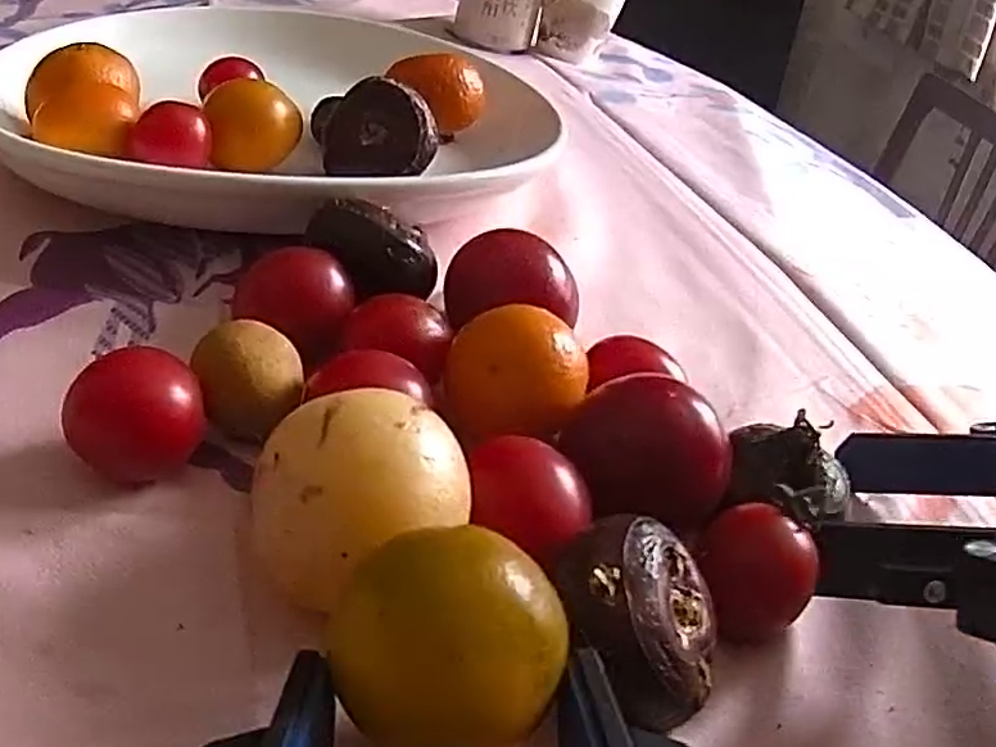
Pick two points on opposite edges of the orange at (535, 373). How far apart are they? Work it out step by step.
True size ~ 3.4 cm
Edges: (443, 373), (587, 373)
Size in the image = 587 - 443 = 144 px
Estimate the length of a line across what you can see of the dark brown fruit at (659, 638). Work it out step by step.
True size ~ 3.8 cm
Edges: (591, 528), (701, 706)
Size in the image = sqrt((701 - 591)**2 + (706 - 528)**2) = 209 px
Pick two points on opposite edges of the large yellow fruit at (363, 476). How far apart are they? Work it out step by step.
True size ~ 4.1 cm
Edges: (254, 548), (446, 423)
Size in the image = sqrt((446 - 254)**2 + (548 - 423)**2) = 229 px
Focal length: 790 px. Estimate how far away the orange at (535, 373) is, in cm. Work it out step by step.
Distance from the camera = focal length * true size / size in the image = 790 * 3.4 / 144 = 18.7 cm
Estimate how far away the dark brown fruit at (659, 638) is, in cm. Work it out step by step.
Distance from the camera = focal length * true size / size in the image = 790 * 3.8 / 209 = 14.4 cm
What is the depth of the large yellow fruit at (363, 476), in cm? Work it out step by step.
Distance from the camera = focal length * true size / size in the image = 790 * 4.1 / 229 = 14.1 cm
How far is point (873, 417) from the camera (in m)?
0.256
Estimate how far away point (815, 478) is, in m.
0.175
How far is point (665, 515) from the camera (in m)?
0.161
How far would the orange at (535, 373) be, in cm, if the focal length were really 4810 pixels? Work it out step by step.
Distance from the camera = focal length * true size / size in the image = 4810 * 3.4 / 144 = 113.6 cm
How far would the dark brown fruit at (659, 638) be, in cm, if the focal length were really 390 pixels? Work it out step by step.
Distance from the camera = focal length * true size / size in the image = 390 * 3.8 / 209 = 7.1 cm
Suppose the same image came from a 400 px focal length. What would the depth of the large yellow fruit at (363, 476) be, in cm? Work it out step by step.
Distance from the camera = focal length * true size / size in the image = 400 * 4.1 / 229 = 7.2 cm
